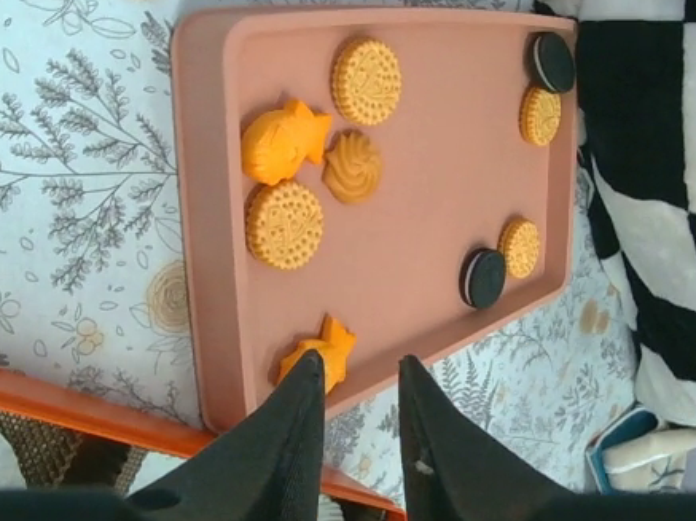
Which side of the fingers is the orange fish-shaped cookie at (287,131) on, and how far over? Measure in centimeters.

left by 4.1

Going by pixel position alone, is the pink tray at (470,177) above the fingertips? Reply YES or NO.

YES.

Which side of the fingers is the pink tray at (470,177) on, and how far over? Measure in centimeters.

right by 7.2

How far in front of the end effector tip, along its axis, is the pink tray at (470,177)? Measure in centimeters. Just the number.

28.9

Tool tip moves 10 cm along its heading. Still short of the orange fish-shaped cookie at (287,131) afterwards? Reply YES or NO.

YES.

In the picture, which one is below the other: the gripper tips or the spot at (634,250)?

The gripper tips.

